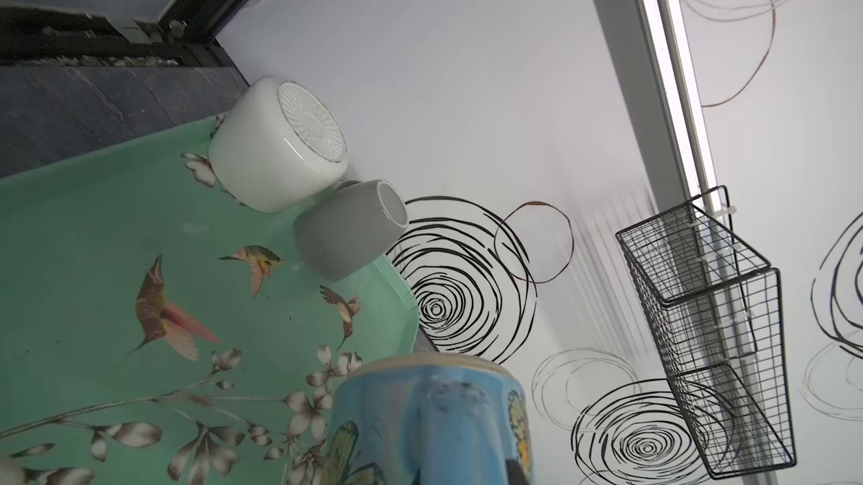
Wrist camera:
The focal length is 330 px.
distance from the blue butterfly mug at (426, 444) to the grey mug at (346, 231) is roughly 29.6 centimeters
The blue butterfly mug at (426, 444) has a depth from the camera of 7.7 centimeters.
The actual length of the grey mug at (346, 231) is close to 11.8 centimeters.
